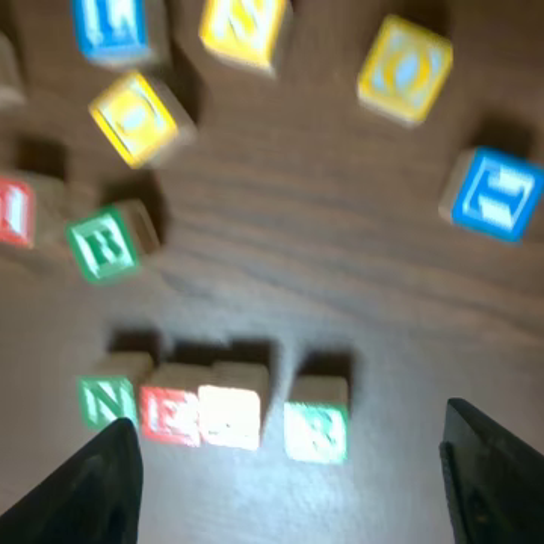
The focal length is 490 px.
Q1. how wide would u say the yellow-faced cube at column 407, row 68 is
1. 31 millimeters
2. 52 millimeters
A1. 1. 31 millimeters

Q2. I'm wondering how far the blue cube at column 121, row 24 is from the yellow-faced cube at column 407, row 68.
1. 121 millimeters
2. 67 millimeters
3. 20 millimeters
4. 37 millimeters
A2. 1. 121 millimeters

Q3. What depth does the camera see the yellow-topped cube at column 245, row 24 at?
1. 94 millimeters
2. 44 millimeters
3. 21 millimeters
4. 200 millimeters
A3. 4. 200 millimeters

